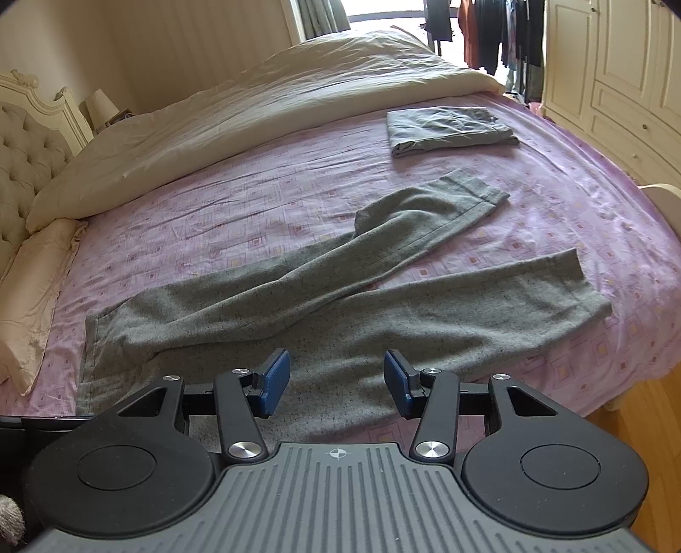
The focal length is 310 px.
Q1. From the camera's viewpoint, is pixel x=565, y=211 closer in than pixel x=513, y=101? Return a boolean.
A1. true

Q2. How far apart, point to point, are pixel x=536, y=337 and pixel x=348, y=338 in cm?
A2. I'd say 24.2 cm.

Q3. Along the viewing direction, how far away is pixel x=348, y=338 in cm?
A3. It's 40.6 cm away.

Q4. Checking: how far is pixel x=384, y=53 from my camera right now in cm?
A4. It's 106.6 cm away.

